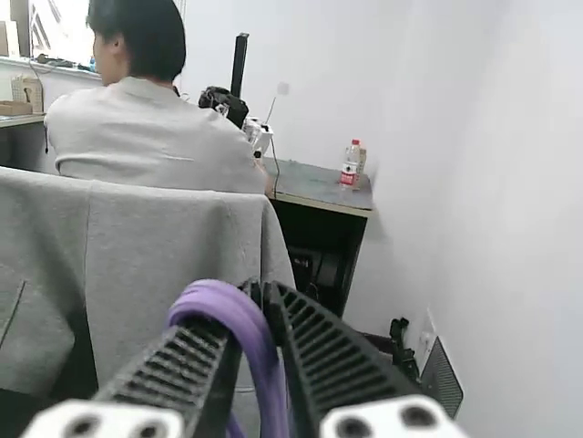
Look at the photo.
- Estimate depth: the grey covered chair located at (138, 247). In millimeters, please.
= 609
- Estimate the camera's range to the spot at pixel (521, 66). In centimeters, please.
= 104.4
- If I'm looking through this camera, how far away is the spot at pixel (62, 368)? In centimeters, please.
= 66.5
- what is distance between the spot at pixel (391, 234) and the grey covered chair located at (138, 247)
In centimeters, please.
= 124.8
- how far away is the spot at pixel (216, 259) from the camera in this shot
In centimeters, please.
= 67.5
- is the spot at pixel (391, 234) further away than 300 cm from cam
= No.
